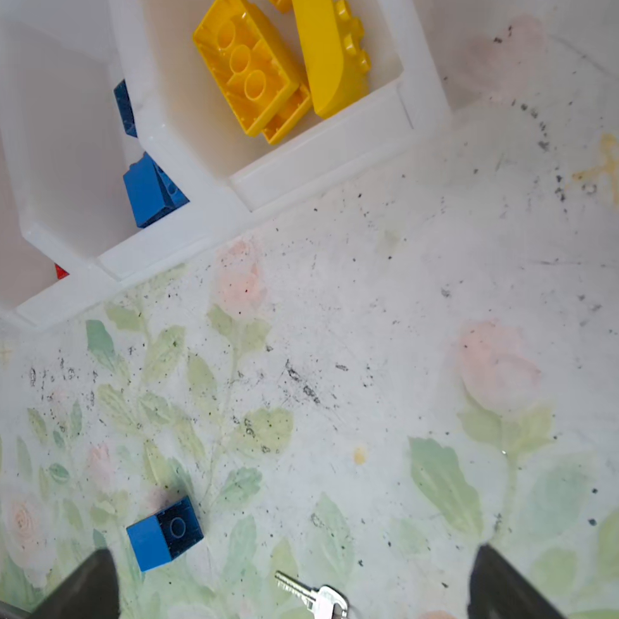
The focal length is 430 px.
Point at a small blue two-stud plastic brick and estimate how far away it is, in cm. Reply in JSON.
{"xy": [162, 534], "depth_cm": 29.3}
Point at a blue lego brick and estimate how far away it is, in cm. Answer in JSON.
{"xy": [146, 197], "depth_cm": 29.3}
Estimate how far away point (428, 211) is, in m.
0.212
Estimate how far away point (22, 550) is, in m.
0.471
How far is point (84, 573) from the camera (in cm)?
8.4
